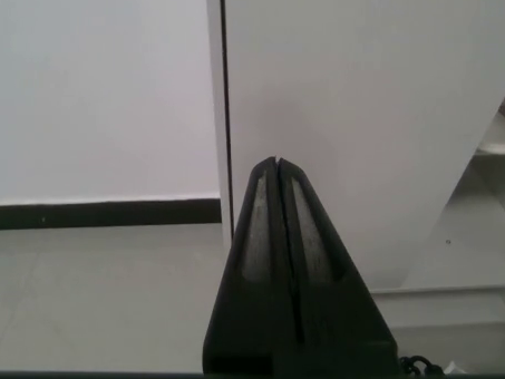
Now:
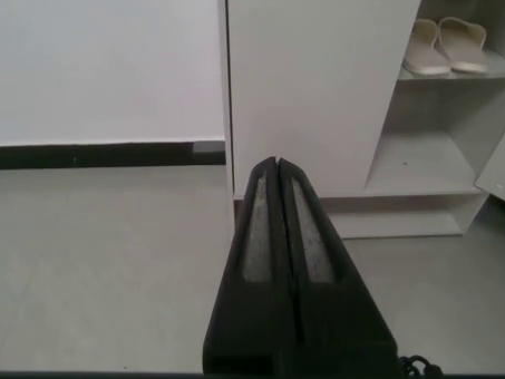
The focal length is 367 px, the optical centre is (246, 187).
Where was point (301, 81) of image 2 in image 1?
[330, 178]
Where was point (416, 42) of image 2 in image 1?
hidden
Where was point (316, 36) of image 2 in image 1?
[356, 123]
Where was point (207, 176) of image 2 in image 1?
[202, 237]
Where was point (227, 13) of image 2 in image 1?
[224, 97]
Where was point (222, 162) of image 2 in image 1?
[218, 220]
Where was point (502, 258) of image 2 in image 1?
out of view
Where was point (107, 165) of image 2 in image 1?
[81, 226]
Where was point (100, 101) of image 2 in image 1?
[68, 157]
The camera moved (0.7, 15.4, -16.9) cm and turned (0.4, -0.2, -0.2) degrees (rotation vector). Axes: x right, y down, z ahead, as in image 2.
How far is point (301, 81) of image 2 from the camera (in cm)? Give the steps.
Match in image 1: (330, 178)
Lens distortion: small
With the camera's turn undone = (330, 178) rotated by (-0.4, 0.2, 0.2) degrees = (331, 181)
Shift in y = 181 - 81 = 100 px
Pixels from centre = 181 - 187 = -6 px
Depth = (focal length * move down - pixels from centre * move ahead) / shift = (367 * 15.4 - (-6) * (-16.9)) / 100 = (5651.8 - 101.4) / 100 = 5550.4 / 100 = 55.5 cm
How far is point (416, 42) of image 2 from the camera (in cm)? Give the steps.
Match in image 1: hidden, so can't triangulate
Estimated depth: about 69.7 cm
